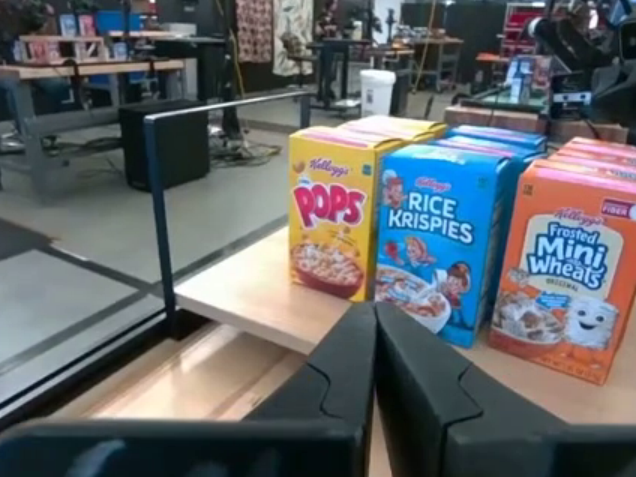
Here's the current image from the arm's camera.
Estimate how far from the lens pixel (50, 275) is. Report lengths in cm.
About 233.3 cm.
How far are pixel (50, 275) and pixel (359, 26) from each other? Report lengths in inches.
About 173.0 in.
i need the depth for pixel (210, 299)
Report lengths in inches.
About 14.8 in.
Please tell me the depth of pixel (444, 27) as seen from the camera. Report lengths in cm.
About 519.5 cm.
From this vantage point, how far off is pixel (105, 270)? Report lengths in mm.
About 2397 mm.
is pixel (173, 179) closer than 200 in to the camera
Yes.
